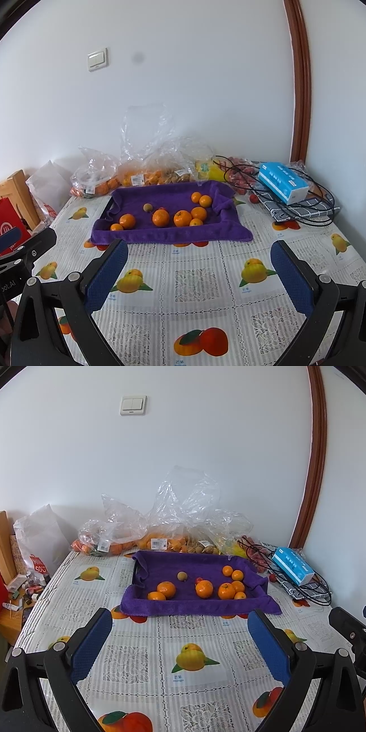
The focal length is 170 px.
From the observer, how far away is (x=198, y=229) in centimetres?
36.7

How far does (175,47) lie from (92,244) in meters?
0.69

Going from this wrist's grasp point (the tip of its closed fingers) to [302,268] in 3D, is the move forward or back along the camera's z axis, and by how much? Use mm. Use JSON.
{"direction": "back", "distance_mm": 61}

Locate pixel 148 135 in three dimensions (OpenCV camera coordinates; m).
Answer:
(-0.112, -0.151, 0.534)

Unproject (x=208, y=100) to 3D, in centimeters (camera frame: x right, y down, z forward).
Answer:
(8.9, -30.9, 59.3)

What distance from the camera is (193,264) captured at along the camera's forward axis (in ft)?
1.06

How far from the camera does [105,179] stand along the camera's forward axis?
50.7 centimetres

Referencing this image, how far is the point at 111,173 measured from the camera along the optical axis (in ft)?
1.68

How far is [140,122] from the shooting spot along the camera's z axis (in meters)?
0.51

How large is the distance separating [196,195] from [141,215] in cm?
16.8

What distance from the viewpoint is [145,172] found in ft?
1.95

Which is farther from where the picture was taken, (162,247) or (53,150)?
(53,150)

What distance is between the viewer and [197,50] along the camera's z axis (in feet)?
1.64

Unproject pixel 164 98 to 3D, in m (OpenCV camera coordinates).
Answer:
(-0.075, -0.314, 0.595)

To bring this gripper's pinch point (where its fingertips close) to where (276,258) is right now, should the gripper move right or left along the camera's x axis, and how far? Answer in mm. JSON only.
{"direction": "right", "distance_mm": 45}

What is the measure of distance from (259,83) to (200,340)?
77.3cm

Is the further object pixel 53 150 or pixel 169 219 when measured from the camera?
pixel 53 150

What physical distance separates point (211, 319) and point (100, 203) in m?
0.49

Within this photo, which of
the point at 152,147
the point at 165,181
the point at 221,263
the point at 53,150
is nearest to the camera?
the point at 221,263

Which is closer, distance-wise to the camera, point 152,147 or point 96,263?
point 96,263

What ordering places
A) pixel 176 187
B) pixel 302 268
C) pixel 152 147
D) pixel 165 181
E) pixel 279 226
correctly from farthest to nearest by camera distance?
pixel 165 181
pixel 176 187
pixel 152 147
pixel 279 226
pixel 302 268

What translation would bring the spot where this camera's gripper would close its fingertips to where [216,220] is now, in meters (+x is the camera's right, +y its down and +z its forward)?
(0.069, 0.052, 0.293)

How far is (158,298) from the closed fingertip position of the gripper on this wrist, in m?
0.21

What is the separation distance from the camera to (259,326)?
18.2cm

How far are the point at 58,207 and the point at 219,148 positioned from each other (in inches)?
29.71

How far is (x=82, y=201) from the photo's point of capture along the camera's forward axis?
57.6 centimetres

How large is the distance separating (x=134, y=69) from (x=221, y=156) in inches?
19.36
